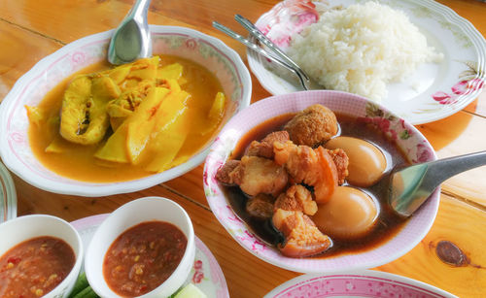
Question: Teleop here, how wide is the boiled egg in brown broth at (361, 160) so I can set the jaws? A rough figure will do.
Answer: 2 inches

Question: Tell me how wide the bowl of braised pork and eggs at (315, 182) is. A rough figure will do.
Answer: 7 inches

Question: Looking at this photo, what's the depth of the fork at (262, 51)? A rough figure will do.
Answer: 20 inches

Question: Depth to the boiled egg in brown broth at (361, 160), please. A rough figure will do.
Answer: 15 inches

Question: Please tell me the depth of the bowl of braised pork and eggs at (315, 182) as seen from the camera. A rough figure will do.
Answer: 14 inches

